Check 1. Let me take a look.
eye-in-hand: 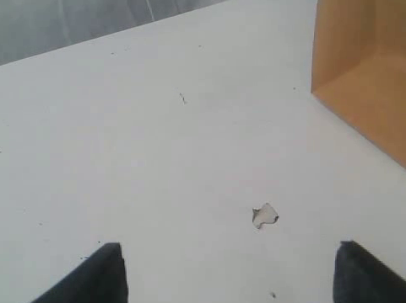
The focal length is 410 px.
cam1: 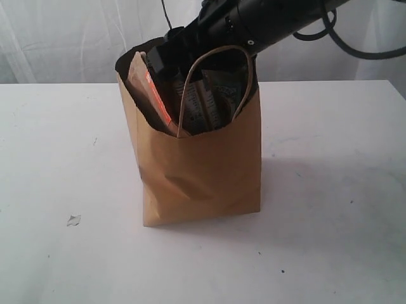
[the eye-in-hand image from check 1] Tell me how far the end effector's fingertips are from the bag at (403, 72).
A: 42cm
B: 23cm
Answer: B
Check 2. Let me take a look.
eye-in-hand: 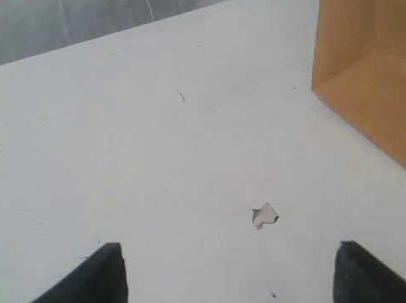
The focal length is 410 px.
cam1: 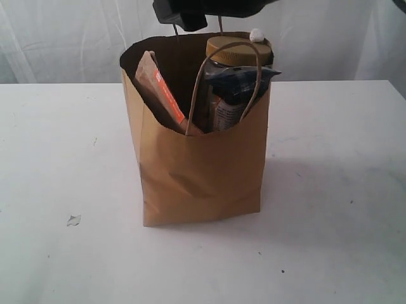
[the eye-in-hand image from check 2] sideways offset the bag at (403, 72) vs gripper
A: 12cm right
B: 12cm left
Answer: A
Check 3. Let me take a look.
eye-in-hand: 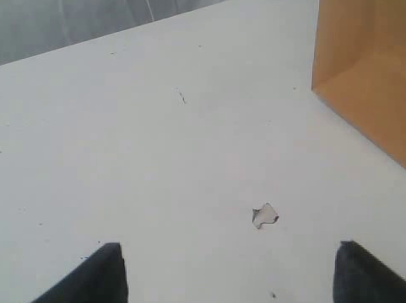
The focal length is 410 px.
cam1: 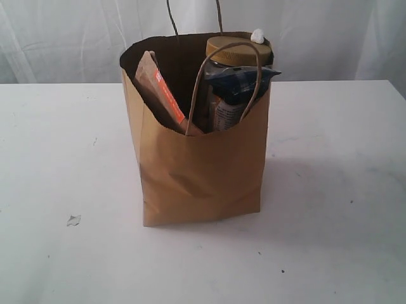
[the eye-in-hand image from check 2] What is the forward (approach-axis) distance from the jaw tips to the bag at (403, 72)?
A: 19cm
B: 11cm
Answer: A
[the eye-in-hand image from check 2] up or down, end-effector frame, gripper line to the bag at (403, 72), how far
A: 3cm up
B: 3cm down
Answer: A
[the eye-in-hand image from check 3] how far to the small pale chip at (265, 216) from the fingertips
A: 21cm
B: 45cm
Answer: A
